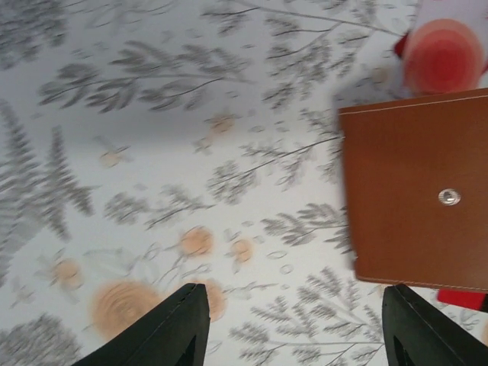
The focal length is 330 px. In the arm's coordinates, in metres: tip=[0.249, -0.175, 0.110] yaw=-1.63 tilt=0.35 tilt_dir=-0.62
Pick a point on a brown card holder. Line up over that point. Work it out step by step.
Brown card holder: at (425, 142)
Where the gripper would land: (264, 215)
Error right in the image ~ 0.079 m
Error up in the image ~ 0.043 m
Image right, in the arm's axes = (cos(yaw), sin(yaw)) = (cos(-1.63), sin(-1.63)) = (-0.059, -0.998)
Image up, in the arm's axes = (-sin(yaw), cos(yaw)) = (0.998, -0.059)
Move = error right * image right + error up * image up = 0.079 * (-0.059, -0.998) + 0.043 * (0.998, -0.059) = (0.038, -0.081) m
Target = tip + move = (0.249, -0.175) + (0.038, -0.081) = (0.287, -0.256) m
Distance to move = sqrt(0.038**2 + (-0.081)**2) = 0.089 m
Lined up before the move (within 0.02 m)? 0.089 >= 0.02, so no
